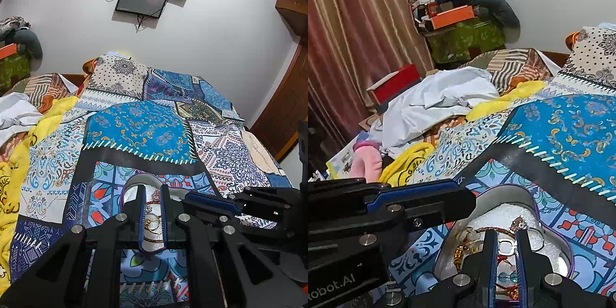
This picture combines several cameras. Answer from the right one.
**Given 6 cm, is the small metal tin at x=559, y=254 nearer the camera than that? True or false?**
false

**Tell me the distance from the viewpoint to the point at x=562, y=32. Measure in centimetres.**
125.8

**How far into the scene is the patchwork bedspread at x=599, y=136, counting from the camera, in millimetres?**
231

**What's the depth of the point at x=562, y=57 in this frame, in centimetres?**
80.8

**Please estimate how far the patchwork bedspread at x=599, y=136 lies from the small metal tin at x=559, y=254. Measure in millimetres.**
168

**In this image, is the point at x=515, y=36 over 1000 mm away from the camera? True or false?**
true

